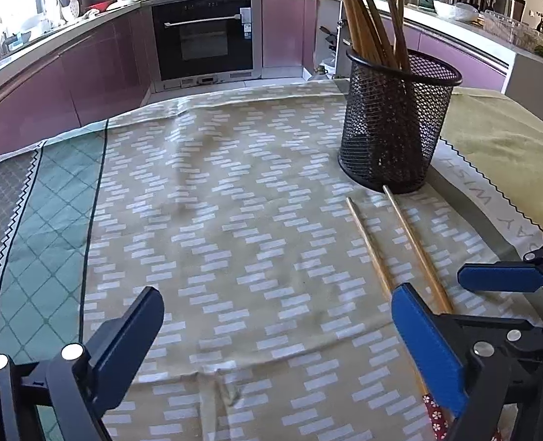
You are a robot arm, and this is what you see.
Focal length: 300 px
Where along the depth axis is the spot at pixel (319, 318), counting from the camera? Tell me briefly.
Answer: About 153 millimeters from the camera.
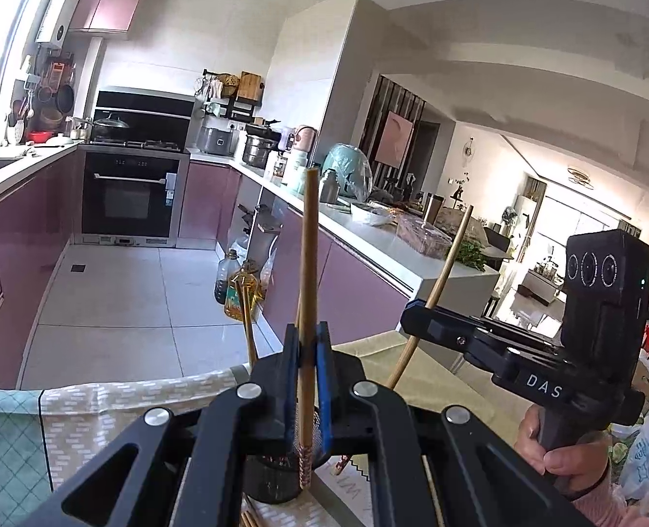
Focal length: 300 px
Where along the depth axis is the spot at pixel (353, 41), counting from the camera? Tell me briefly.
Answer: About 1551 millimeters from the camera.
